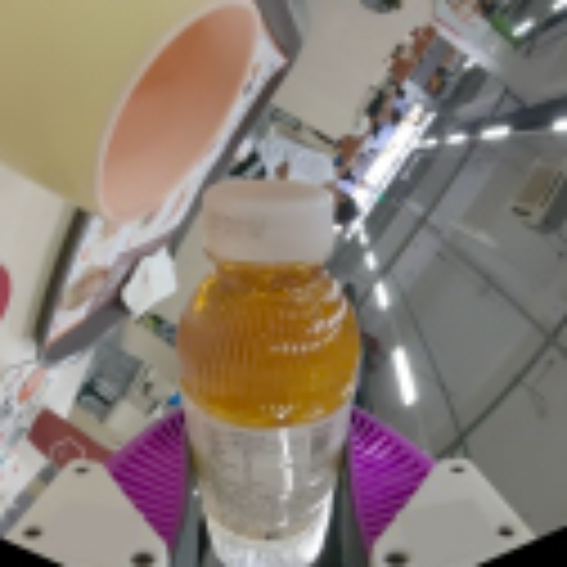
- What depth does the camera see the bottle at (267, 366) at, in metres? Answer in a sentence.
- The z-distance from the camera to the bottle at (267, 366) is 0.093 m.
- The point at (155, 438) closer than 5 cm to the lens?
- No
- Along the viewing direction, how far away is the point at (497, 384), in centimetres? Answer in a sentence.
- In this image, the depth of the point at (497, 384) is roughly 392.6 cm.
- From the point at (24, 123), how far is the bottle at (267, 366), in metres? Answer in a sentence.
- The distance separating the point at (24, 123) and the bottle at (267, 366) is roughly 0.087 m.
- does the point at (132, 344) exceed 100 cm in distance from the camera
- Yes
